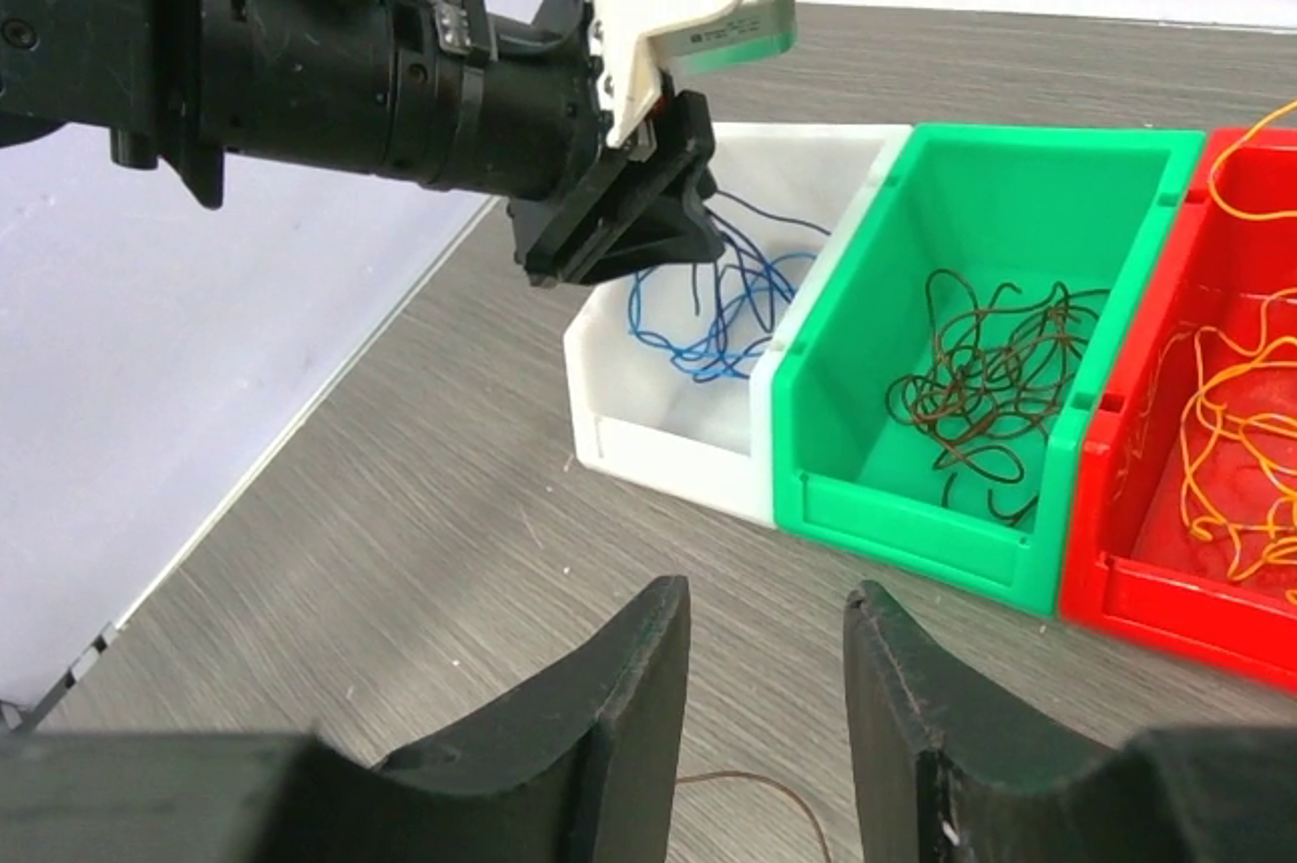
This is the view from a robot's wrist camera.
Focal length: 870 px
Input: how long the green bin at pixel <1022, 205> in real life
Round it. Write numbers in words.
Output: eighteen centimetres
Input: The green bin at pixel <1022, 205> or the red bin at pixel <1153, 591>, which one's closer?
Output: the red bin
